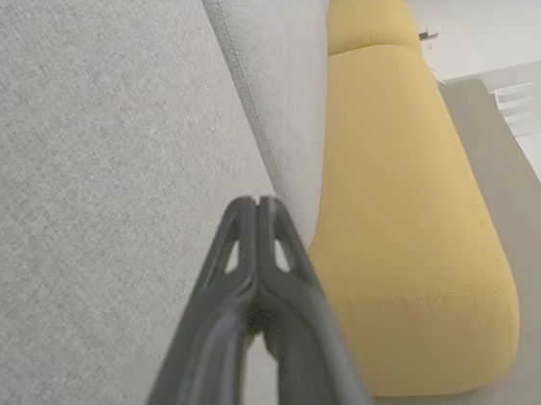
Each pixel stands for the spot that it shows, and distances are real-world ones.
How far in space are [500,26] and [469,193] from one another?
5.239 ft

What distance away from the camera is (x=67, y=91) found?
0.646ft

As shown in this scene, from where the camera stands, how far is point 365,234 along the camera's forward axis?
3.056ft

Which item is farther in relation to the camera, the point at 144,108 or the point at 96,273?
the point at 144,108

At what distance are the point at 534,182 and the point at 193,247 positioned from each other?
4.421ft

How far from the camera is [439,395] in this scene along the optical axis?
97.0 cm

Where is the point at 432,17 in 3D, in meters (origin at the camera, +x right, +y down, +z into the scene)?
(0.873, -1.002, 2.519)

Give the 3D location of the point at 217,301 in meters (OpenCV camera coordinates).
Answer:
(-0.008, 0.016, 0.076)

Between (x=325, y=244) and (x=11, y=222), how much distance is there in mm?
801

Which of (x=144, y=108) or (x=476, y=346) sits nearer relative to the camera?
(x=144, y=108)

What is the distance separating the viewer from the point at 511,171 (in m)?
1.429

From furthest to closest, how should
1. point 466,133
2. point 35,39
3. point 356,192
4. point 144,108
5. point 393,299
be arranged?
point 466,133
point 356,192
point 393,299
point 144,108
point 35,39

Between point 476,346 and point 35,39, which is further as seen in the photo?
point 476,346

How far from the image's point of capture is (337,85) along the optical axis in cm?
147.4

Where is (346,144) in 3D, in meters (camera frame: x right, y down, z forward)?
(0.190, -0.147, 1.187)

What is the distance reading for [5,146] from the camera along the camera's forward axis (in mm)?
164

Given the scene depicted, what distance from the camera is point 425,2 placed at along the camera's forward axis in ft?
8.954

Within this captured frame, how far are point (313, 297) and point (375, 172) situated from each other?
102.1 centimetres

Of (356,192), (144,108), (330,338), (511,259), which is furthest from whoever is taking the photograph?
(511,259)

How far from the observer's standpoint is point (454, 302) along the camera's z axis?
0.807 meters

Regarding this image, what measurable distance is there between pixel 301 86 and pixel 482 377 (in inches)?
24.64

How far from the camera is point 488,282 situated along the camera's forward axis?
81.2 centimetres

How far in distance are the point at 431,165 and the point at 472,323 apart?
1.211 feet
